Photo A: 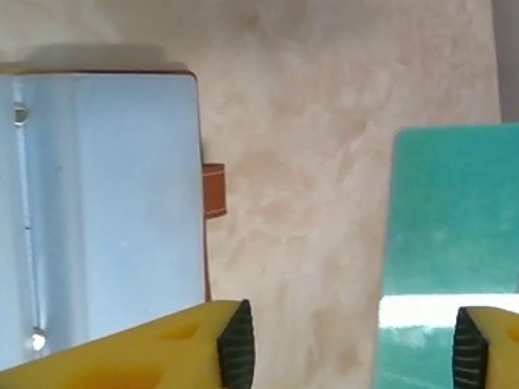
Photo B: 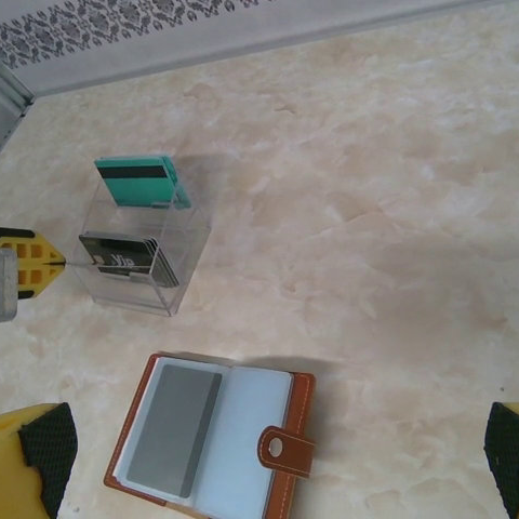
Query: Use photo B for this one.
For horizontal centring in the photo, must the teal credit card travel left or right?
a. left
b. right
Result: b
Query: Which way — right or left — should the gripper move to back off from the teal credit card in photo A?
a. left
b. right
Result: a
